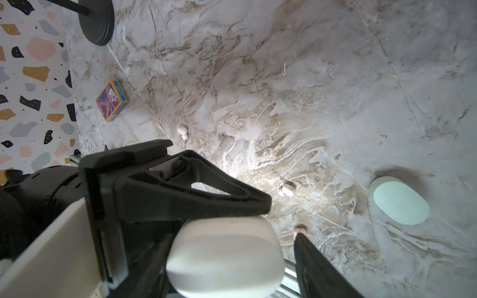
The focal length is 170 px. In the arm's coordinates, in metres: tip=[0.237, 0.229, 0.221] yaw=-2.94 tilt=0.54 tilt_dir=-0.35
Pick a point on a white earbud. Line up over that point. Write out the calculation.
White earbud: pixel (287, 189)
Where the gripper would land: (233, 242)
Offset right in the picture ≈ 0.000 m
Offset up in the picture ≈ -0.048 m (measured parallel to the ground, though from here the point appears above the landing spot)
Picture right, in the arm's axes = (cos(yaw), sin(yaw)) = (cos(-2.94), sin(-2.94)) = (-0.980, -0.200)
Picture up, in the arm's axes = (-sin(yaw), cos(yaw)) = (0.200, -0.980)
Move = offset right · picture right + offset up · picture up = 0.000 · (-0.980, -0.200) + (-0.048) · (0.200, -0.980) = (-0.010, 0.047) m
New position = tip + move = (0.237, 0.229) + (-0.010, 0.047) = (0.227, 0.276) m
Distance to move = √((-0.010)² + 0.047²) = 0.048 m
Already lined up (within 0.02 m)? 0.048 ≥ 0.02, so no
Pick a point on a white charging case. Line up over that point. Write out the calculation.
White charging case: pixel (224, 257)
Where the gripper would land: (233, 242)
Offset right in the picture ≈ 0.003 m
Offset up in the picture ≈ 0.004 m
Picture right, in the arm's axes = (cos(yaw), sin(yaw)) = (cos(-2.94), sin(-2.94)) = (-0.980, -0.200)
Picture up, in the arm's axes = (-sin(yaw), cos(yaw)) = (0.200, -0.980)
Move = offset right · picture right + offset up · picture up = 0.003 · (-0.980, -0.200) + 0.004 · (0.200, -0.980) = (-0.002, -0.005) m
New position = tip + move = (0.237, 0.229) + (-0.002, -0.005) = (0.235, 0.224) m
Distance to move = √((-0.002)² + (-0.005)²) = 0.005 m
Already lined up (within 0.02 m)? 0.005 < 0.02, so yes
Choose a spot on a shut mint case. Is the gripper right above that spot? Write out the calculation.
Shut mint case: pixel (400, 202)
Where the gripper would land: (233, 242)
Offset right in the picture ≈ 0.136 m
Offset up in the picture ≈ -0.035 m (measured parallel to the ground, though from here the point appears above the landing spot)
Picture right, in the arm's axes = (cos(yaw), sin(yaw)) = (cos(-2.94), sin(-2.94)) = (-0.980, -0.200)
Picture up, in the arm's axes = (-sin(yaw), cos(yaw)) = (0.200, -0.980)
Move = offset right · picture right + offset up · picture up = 0.136 · (-0.980, -0.200) + (-0.035) · (0.200, -0.980) = (-0.140, 0.007) m
New position = tip + move = (0.237, 0.229) + (-0.140, 0.007) = (0.097, 0.236) m
Distance to move = √((-0.140)² + 0.007²) = 0.140 m
Lined up (within 0.02 m)? 0.140 ≥ 0.02, so no
